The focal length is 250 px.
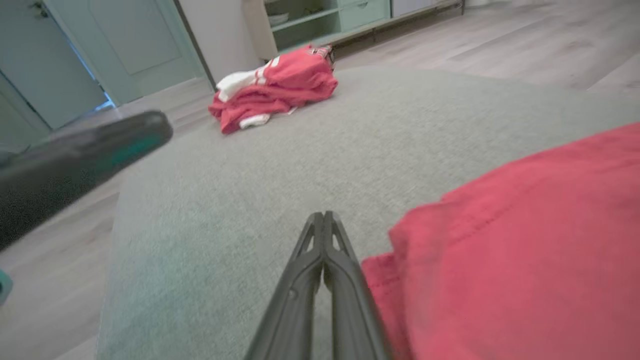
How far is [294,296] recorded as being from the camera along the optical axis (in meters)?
0.07

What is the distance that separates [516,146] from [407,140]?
0.07 metres

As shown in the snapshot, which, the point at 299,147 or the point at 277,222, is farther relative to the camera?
the point at 299,147

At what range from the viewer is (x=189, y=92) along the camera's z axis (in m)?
2.32

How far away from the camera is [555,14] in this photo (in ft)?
5.79

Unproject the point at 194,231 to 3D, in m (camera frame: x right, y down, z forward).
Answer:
(-0.099, 0.024, 0.194)

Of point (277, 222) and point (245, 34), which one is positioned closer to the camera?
point (277, 222)

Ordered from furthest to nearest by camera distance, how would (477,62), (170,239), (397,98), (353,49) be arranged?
(353,49) → (477,62) → (397,98) → (170,239)

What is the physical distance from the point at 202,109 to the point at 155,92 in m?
1.33

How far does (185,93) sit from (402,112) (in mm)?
2704

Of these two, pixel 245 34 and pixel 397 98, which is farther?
pixel 245 34

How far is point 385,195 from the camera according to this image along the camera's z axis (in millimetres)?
159

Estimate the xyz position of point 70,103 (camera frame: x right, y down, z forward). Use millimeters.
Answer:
(-2608, -1017, 2447)

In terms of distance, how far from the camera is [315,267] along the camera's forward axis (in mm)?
76

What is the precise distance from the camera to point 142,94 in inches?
101.62

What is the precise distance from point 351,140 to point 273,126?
119 mm

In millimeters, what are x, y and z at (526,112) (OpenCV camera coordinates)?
(169, -72, 196)

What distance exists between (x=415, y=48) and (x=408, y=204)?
2.02 metres

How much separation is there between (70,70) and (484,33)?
370.7cm

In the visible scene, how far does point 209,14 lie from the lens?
167.2cm

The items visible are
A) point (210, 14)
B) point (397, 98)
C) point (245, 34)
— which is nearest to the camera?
point (397, 98)

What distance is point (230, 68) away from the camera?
190.7cm

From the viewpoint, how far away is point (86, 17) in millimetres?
2061
